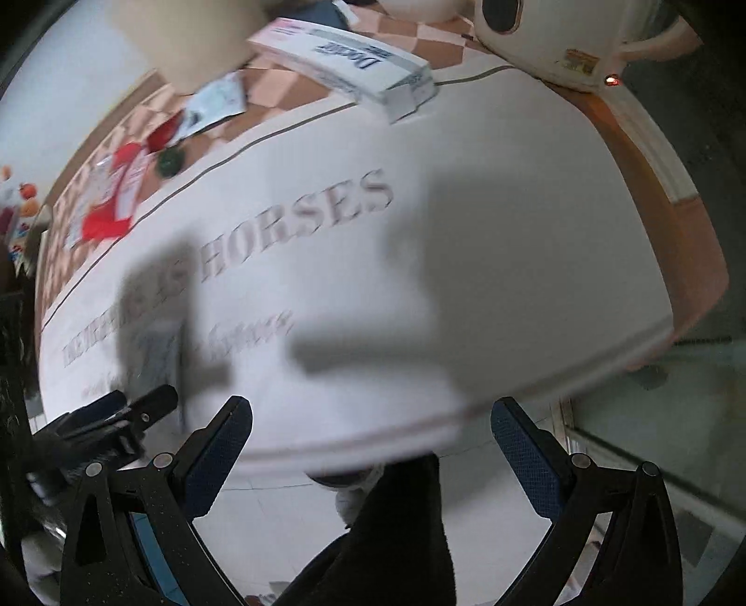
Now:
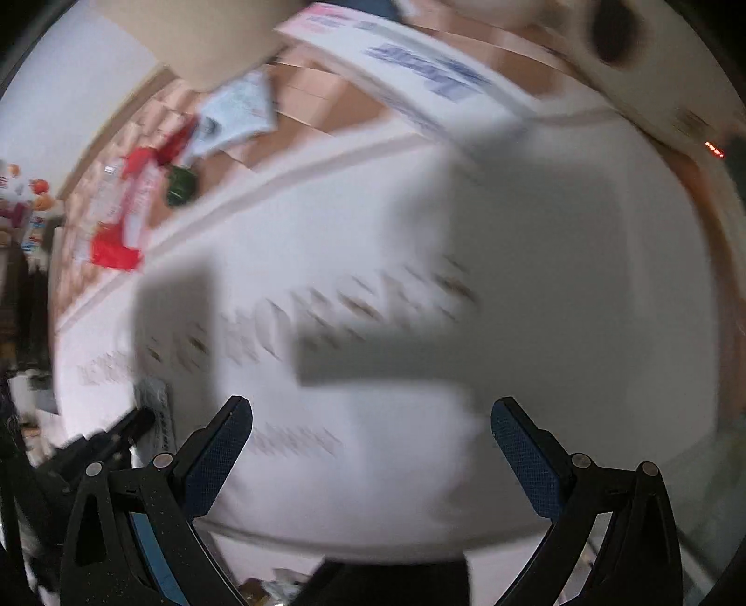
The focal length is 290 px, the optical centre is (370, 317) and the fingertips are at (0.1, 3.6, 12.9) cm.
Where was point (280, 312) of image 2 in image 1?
[248, 230]
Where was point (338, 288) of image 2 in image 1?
[292, 207]
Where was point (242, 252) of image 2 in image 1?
[220, 198]
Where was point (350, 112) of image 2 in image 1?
[304, 96]
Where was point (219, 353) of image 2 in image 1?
[197, 280]
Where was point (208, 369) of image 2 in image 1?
[186, 294]
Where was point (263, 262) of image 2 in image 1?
[236, 201]
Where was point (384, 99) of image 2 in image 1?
[325, 80]
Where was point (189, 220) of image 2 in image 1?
[176, 187]
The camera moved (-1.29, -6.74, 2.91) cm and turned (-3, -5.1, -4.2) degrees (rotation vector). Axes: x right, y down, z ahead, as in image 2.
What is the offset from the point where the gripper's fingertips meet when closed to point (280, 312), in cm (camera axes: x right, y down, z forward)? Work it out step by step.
Match in image 1: (248, 230)
Lens distortion: too large to triangulate
Estimated depth ≈ 14.8 cm
Right of the camera = (x − centre x) × depth / focal length = (280 − 370) × 14.8 / 290 = -4.6 cm
Down from the camera = (y − centre y) × depth / focal length = (312 − 317) × 14.8 / 290 = -0.3 cm
From the fingertips = (right, down, depth) − fingertips = (-4.6, -0.3, 14.8) − (0.1, 3.6, 12.9) = (-4.7, -3.9, 1.9) cm
Between the fingers? no
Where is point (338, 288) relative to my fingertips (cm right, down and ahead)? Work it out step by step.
Match in image 1: (292, 207)
Lens distortion: too large to triangulate
Estimated depth ≈ 14.0 cm
Right of the camera = (x − centre x) × depth / focal length = (338 − 370) × 14.0 / 290 = -1.5 cm
Down from the camera = (y − centre y) × depth / focal length = (288 − 317) × 14.0 / 290 = -1.4 cm
From the fingertips = (right, down, depth) − fingertips = (-1.5, -1.4, 14.0) − (0.1, 3.6, 12.9) = (-1.6, -5.0, 1.1) cm
Between the fingers? no
